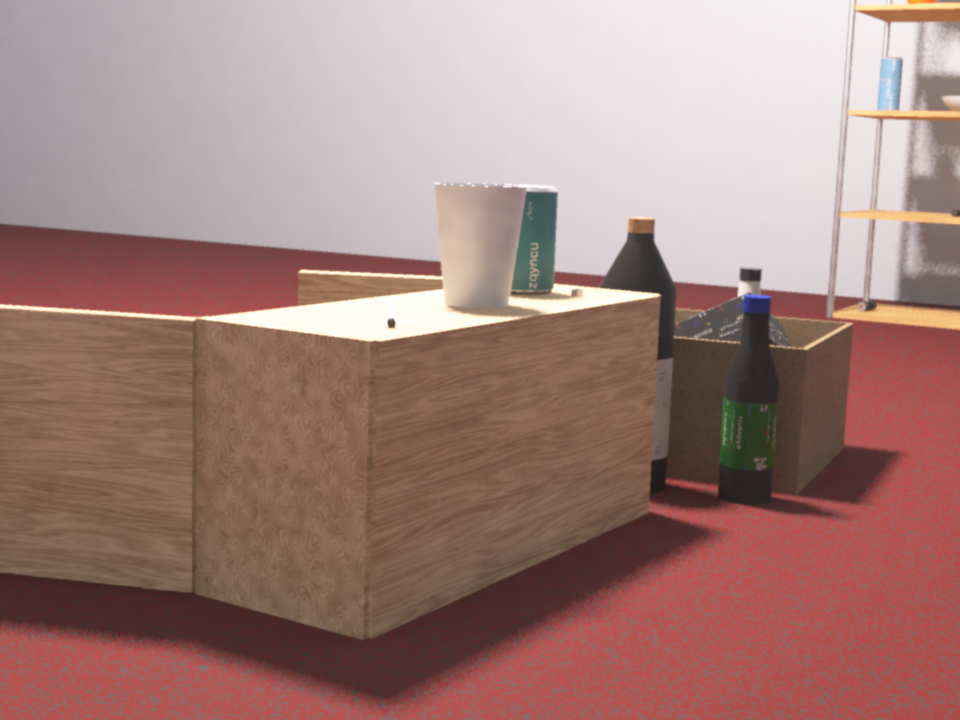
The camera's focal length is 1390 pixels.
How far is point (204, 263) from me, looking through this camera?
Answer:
4.27 meters
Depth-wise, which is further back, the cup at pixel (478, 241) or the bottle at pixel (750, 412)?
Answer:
the bottle
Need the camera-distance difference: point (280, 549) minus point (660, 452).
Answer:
-0.46 meters
